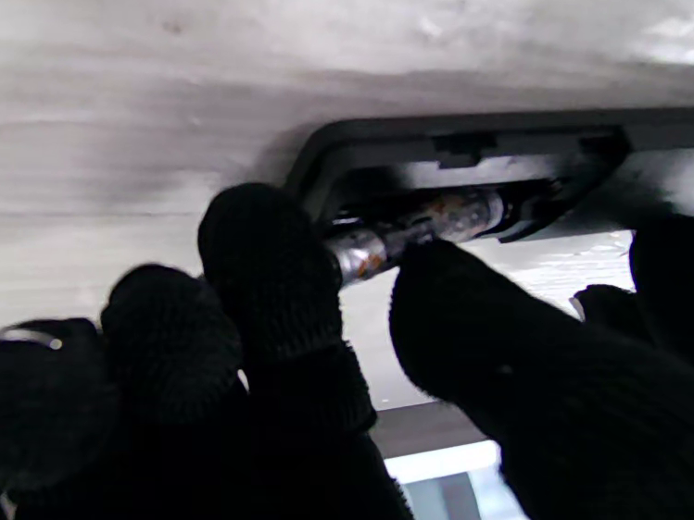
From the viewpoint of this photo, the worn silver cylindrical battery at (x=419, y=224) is 0.094 meters away.
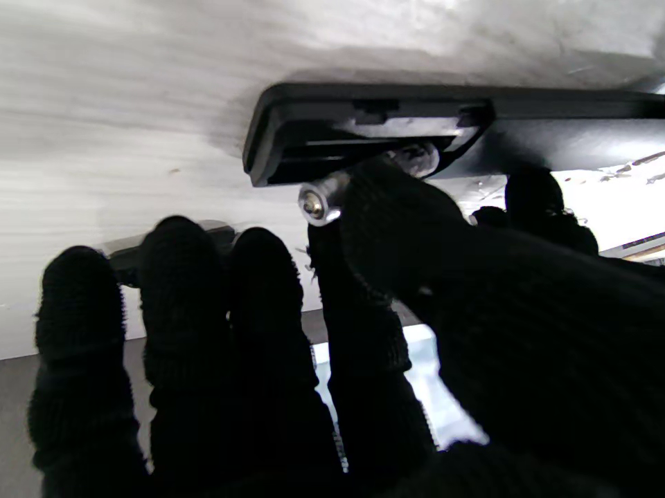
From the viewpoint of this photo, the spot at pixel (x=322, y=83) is 0.085 meters away.
